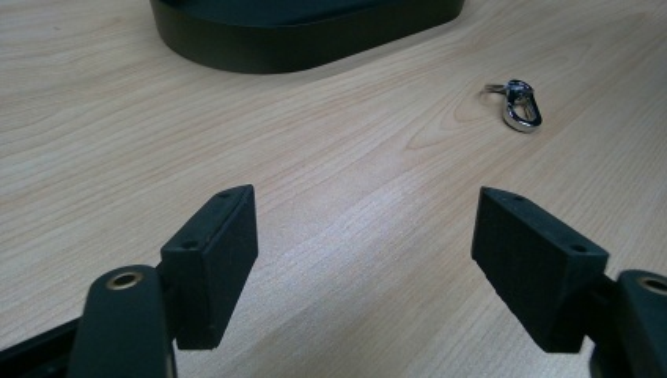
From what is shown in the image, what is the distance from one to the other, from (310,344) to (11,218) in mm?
132

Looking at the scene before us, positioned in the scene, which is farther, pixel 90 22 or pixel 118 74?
pixel 90 22

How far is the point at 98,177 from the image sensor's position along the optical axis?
6.14 inches

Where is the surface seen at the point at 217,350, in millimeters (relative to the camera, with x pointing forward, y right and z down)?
(114, -39, 54)

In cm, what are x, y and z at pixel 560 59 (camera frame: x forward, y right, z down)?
(28.0, 18.8, -10.8)

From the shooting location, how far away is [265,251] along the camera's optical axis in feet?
0.460

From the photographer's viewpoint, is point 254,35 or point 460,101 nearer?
point 254,35

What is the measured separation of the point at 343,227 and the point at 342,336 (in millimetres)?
47

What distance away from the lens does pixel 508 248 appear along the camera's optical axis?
0.268 feet

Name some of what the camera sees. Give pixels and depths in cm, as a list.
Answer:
- small metal clip (519, 103): 22.2 cm

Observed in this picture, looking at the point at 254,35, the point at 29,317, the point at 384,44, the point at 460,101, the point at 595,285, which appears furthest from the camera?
the point at 384,44

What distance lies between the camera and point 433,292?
5.34 inches

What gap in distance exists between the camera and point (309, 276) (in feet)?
0.442

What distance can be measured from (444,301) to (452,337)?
0.045ft

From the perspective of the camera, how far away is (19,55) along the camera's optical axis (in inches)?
8.28

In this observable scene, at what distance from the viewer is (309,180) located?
0.167 metres

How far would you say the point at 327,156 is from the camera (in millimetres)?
179

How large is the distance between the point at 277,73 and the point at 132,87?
8.7cm
